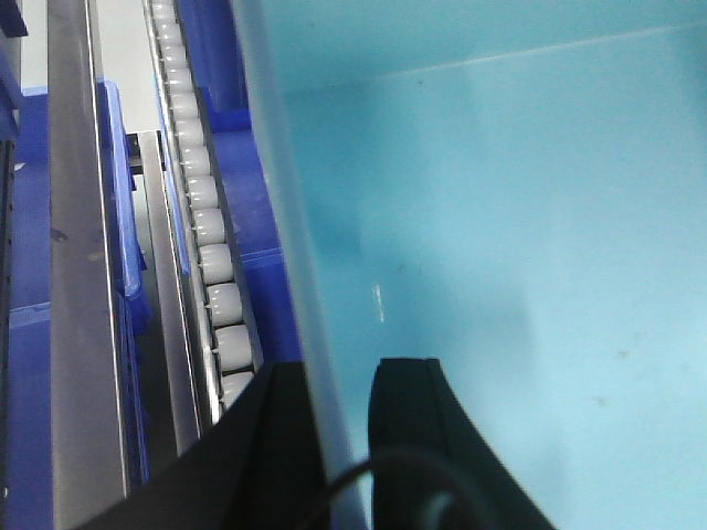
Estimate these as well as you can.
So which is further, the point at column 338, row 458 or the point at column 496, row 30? the point at column 496, row 30
